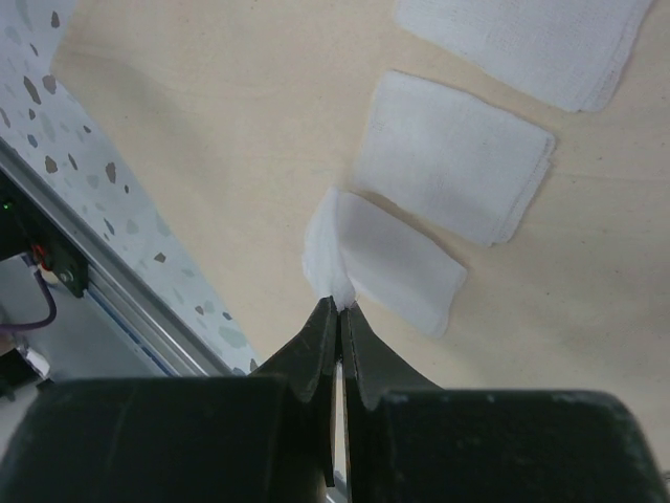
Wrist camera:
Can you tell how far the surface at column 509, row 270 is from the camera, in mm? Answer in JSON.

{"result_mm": 161}

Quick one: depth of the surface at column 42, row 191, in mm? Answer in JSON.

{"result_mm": 389}

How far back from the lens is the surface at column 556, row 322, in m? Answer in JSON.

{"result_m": 0.160}

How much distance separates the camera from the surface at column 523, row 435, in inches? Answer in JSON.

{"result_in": 1.2}

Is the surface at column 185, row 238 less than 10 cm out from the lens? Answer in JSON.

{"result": false}

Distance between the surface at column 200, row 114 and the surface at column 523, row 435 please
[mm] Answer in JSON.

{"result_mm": 223}

